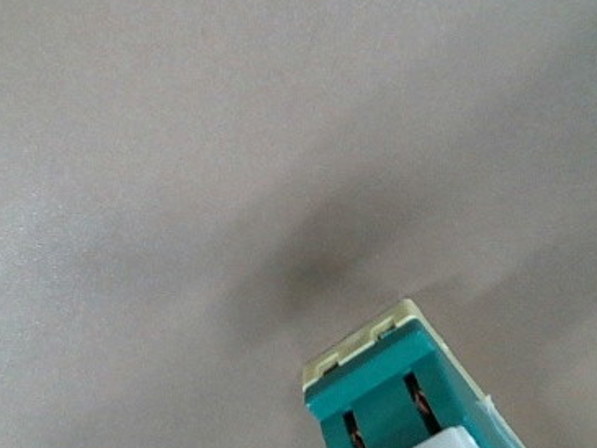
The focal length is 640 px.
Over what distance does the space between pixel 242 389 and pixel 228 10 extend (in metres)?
0.125

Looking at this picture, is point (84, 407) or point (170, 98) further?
point (84, 407)

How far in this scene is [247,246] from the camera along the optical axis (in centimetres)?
20.7

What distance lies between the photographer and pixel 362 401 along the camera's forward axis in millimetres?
189

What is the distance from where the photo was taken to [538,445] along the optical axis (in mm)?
219

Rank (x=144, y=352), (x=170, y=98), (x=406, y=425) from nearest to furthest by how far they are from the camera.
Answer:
(x=406, y=425) < (x=170, y=98) < (x=144, y=352)

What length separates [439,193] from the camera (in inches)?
7.88

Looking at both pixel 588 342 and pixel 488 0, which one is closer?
pixel 488 0

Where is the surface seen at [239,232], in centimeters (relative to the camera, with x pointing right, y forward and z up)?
(-1.9, 20.6, -0.3)

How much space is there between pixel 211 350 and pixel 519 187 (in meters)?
0.113

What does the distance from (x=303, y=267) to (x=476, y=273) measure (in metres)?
0.056

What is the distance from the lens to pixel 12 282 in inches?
8.40

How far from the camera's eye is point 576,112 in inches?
7.58

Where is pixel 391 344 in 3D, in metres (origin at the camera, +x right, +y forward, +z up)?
(0.028, 0.189, -0.036)

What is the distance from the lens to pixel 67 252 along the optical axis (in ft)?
0.689

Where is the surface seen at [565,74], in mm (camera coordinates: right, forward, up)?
(77, 190, 43)

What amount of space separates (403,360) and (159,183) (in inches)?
3.70

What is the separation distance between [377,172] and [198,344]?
84 millimetres

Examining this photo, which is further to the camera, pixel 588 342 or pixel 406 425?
pixel 588 342

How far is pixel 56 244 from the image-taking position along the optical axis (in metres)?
0.209

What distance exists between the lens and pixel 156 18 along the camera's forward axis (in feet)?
0.627

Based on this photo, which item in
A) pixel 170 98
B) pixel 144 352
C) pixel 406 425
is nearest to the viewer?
pixel 406 425

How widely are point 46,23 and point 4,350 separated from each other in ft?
0.372
